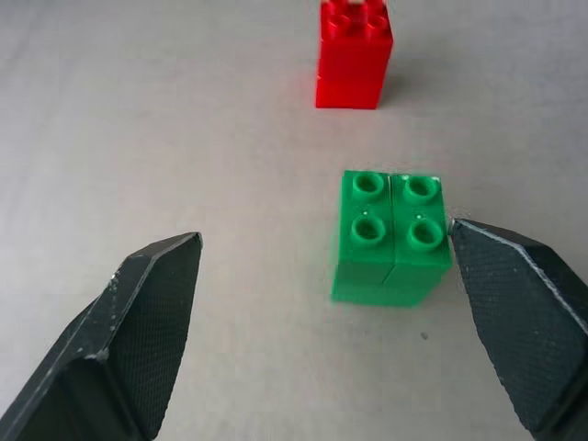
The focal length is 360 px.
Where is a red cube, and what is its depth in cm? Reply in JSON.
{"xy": [354, 60], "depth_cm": 15.6}
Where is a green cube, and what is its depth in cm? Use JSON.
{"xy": [390, 239], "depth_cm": 10.2}
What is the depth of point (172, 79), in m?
0.176
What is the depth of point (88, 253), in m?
0.131
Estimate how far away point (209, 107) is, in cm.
16.7
